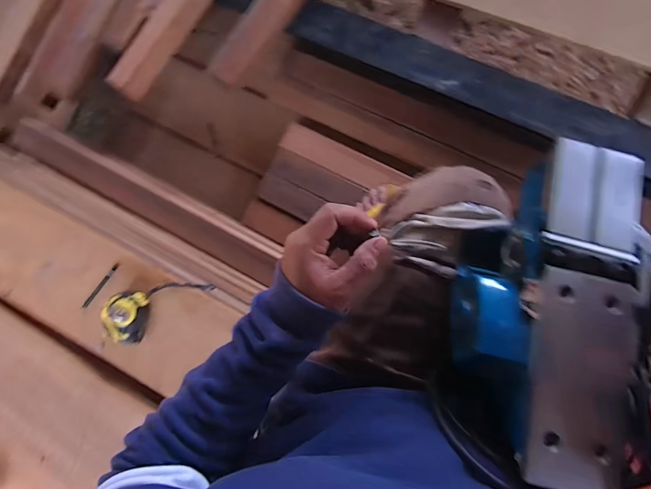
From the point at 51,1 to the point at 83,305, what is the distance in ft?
2.63

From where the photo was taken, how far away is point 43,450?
0.63 meters

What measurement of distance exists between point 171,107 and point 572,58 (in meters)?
1.80

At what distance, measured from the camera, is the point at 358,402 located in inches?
14.71

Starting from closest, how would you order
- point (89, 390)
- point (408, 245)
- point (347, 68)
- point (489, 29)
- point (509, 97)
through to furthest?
point (408, 245), point (89, 390), point (509, 97), point (347, 68), point (489, 29)

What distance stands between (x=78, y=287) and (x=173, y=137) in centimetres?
52.1

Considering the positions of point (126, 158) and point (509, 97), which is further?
point (126, 158)

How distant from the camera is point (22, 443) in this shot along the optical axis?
64.4cm

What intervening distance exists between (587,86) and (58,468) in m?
2.33

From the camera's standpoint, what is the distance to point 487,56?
176.9 cm

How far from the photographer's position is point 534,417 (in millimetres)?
296

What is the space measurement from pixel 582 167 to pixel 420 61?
1.992ft

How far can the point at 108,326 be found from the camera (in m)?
0.58

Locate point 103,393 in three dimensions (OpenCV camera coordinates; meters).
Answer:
(-0.401, 0.268, 0.628)

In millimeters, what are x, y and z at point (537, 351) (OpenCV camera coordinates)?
(170, 86, 307)

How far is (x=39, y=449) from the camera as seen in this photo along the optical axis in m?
0.63

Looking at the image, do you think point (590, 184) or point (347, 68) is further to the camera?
point (347, 68)

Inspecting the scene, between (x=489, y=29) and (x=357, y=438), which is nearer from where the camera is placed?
(x=357, y=438)

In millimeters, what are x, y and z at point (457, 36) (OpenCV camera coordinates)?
(617, -986, 1715)

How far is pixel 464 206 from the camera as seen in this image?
1.279 ft

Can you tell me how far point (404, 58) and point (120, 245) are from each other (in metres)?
0.74

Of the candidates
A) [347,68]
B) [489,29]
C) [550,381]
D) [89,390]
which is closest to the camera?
[550,381]

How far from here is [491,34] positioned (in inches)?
67.24
